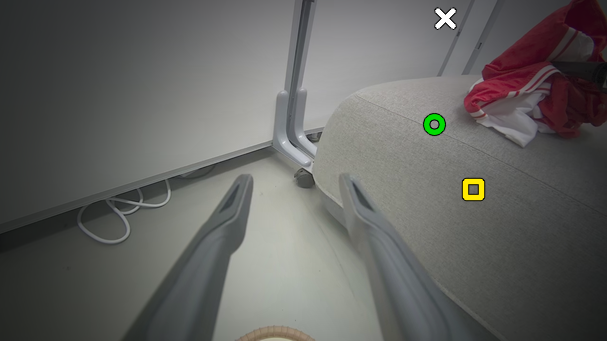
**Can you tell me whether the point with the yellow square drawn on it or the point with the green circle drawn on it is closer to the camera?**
The point with the yellow square drawn on it

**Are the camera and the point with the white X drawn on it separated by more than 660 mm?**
Yes

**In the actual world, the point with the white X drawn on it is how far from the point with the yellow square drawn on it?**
1153 mm

